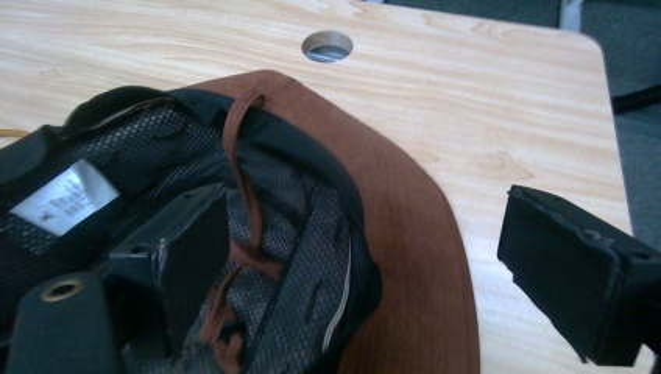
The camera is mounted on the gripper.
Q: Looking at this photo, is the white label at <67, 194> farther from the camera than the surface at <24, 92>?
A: No.
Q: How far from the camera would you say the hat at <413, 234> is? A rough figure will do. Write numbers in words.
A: Two hundred six millimetres.
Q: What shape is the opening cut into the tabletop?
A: Round
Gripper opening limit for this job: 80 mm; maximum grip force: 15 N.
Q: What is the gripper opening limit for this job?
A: 80 mm
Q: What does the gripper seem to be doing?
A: It seems to be getting ready to grasp the item lying between its open jaws.
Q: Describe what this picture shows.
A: A brown-brimmed hat with a dark mesh lining lies upside down on a light wood-grain table, with black gripper jaws on either side of it.
